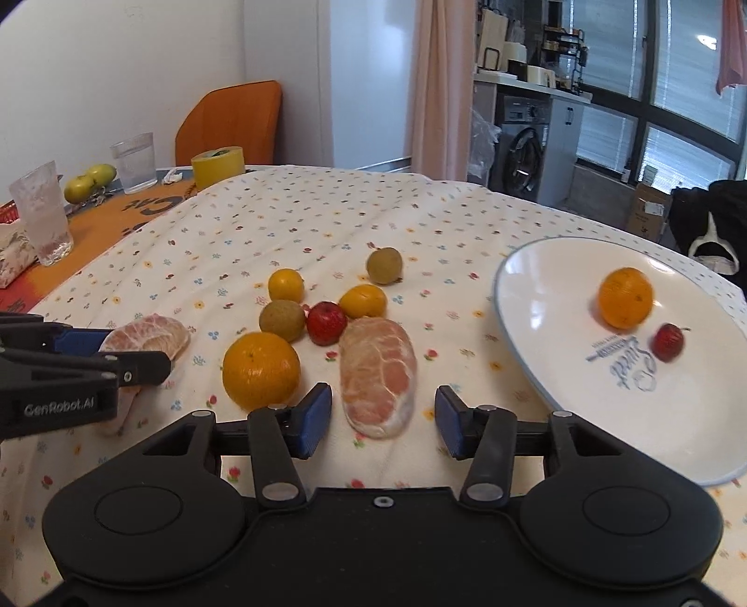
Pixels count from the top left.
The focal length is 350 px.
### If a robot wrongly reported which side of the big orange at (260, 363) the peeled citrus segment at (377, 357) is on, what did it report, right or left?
left

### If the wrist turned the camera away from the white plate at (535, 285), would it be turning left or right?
left

